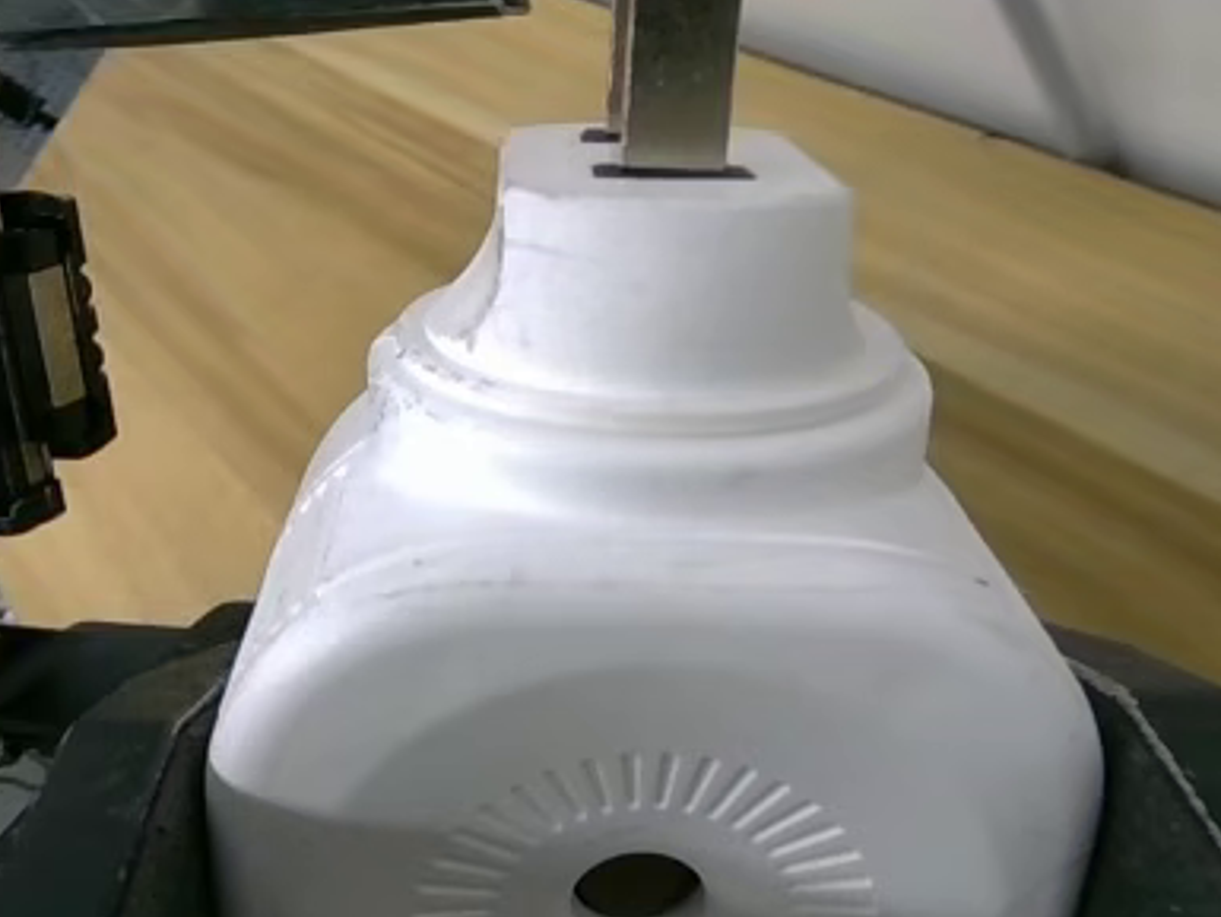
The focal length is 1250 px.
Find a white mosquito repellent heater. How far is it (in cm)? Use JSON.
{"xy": [639, 607], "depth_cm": 6.9}
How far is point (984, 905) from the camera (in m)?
0.074
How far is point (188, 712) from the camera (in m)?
0.081
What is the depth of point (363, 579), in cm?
7.2
